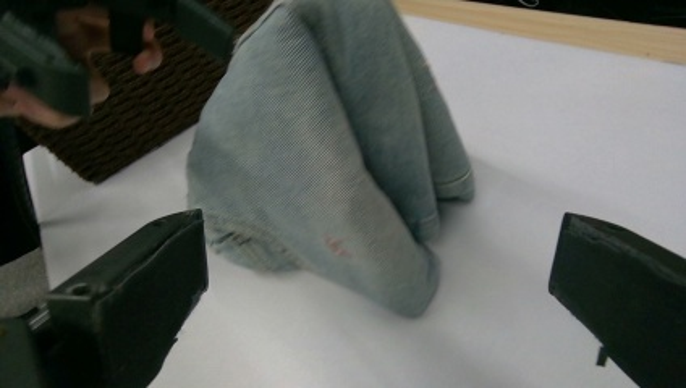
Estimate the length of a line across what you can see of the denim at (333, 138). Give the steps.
Real size ≈ 16.9 cm
Edge pixels: (208, 100), (473, 182)
Apparent size = √((473 − 208)² + (182 − 100)²) = 277 px
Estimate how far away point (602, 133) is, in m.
0.263
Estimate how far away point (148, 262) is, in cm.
6.5
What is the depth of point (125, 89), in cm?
36.5
